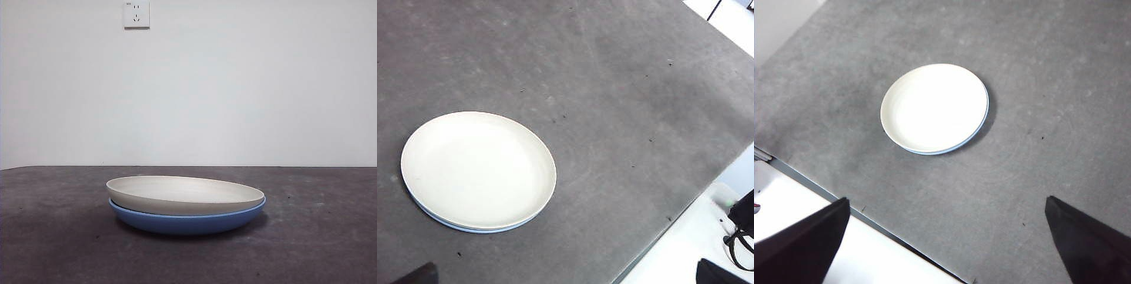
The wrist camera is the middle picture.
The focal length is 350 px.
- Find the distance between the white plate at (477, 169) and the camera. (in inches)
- approx. 19.7 inches
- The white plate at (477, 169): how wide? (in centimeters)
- approx. 20.9 centimeters
